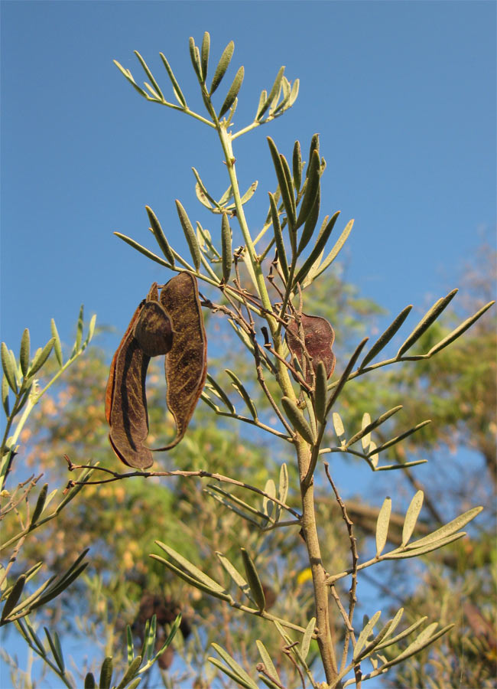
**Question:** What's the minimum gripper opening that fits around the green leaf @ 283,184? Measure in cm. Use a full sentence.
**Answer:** The estimated width of the green leaf @ 283,184 is 0.4 centimeters.

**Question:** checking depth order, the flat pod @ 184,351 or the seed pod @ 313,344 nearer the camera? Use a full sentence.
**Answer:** Of the two, the flat pod @ 184,351 and the seed pod @ 313,344, the one nearest the camera is the flat pod.

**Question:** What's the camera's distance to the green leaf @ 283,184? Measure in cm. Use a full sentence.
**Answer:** The camera sees the green leaf @ 283,184 at a depth of 28.4 centimeters.

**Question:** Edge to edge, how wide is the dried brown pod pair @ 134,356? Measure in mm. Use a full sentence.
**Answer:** The physical width of the dried brown pod pair @ 134,356 comes out to 27 millimeters.

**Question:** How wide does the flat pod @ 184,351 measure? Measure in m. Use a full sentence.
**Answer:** To grasp the flat pod @ 184,351, the gripper must open about 0.011 meters.

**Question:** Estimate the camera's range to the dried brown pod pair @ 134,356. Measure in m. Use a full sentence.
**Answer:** The dried brown pod pair @ 134,356 lies at roughly 0.293 meters from the camera.

